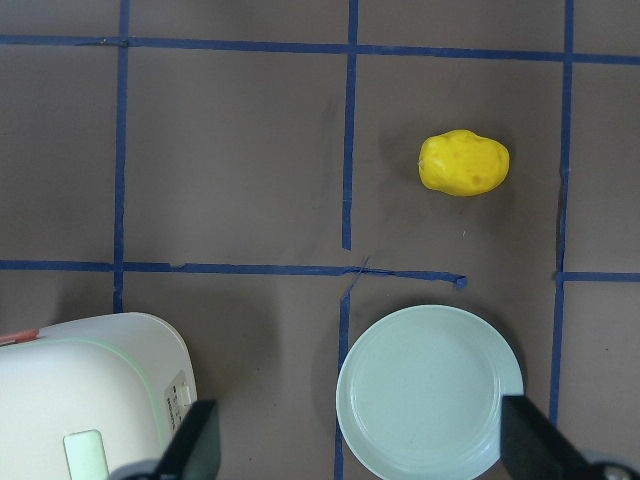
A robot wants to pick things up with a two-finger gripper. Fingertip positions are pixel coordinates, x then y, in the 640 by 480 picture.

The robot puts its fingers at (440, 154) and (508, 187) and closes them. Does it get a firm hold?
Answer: No

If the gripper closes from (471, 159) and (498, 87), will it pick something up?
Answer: No

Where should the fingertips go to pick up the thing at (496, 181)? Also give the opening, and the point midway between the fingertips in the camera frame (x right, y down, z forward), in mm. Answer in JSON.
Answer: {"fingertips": [[447, 204], [471, 126]], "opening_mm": 84, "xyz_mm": [137, -73, 473]}

